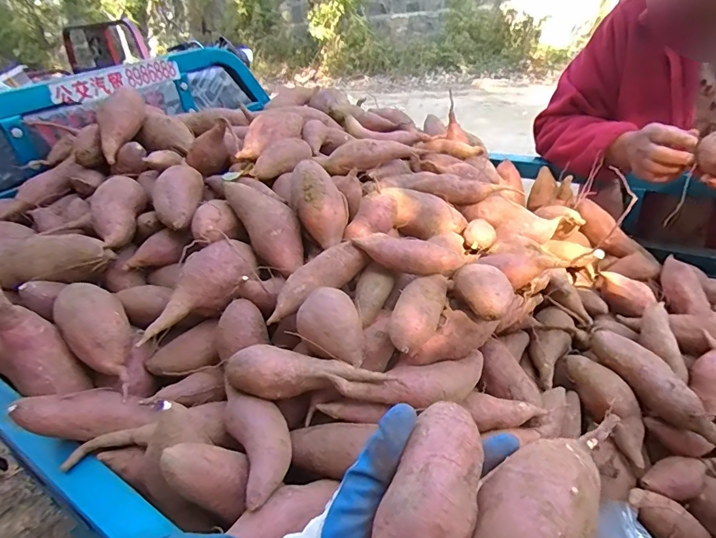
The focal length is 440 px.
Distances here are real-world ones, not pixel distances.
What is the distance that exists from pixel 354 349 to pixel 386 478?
177mm

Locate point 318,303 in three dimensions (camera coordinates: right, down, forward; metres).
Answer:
(-0.042, 0.036, 0.461)

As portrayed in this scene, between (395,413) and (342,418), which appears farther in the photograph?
(342,418)

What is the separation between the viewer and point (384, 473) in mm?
276

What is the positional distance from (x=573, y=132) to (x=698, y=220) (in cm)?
30.4

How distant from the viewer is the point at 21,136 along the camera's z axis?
84.2 centimetres

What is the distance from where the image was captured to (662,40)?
834 millimetres

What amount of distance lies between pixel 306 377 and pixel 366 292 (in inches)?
5.19

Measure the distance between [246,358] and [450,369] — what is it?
21.1 cm

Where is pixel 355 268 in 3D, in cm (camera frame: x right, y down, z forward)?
(-0.3, -0.1, 52.6)

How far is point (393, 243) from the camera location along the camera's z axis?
50.5cm

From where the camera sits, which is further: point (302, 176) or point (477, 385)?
point (302, 176)

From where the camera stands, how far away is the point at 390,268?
0.518m

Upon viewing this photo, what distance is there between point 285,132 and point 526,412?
1.791ft

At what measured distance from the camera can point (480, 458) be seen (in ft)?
0.906

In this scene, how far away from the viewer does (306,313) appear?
466 mm

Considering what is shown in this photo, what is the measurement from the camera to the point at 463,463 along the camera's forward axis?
10.31 inches

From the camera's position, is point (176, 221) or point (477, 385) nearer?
point (477, 385)

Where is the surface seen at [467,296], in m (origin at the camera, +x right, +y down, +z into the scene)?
(0.117, 0.029, 0.473)

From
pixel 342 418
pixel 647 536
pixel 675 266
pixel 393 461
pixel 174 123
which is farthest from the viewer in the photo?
pixel 174 123

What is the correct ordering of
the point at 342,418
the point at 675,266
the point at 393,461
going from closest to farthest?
the point at 393,461 → the point at 342,418 → the point at 675,266

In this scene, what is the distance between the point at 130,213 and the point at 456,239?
46.0 cm

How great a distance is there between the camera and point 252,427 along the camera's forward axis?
39.7 centimetres
